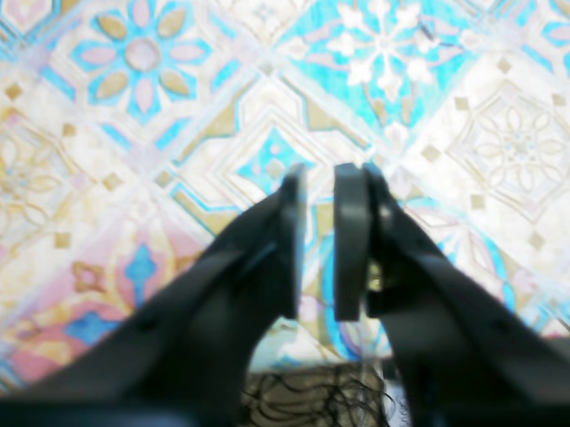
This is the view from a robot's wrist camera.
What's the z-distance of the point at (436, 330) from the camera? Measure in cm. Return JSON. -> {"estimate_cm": 6.8}
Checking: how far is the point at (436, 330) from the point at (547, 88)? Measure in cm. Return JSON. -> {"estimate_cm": 17.4}
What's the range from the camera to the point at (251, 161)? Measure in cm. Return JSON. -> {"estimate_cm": 17.9}
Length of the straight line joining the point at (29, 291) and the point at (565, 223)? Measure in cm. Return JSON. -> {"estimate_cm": 24.9}
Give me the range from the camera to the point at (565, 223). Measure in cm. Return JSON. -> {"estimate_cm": 15.8}
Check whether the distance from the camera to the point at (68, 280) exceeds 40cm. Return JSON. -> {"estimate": false}
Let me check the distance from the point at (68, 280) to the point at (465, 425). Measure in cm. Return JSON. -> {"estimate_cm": 17.8}
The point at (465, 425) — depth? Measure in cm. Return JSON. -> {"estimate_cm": 3.8}
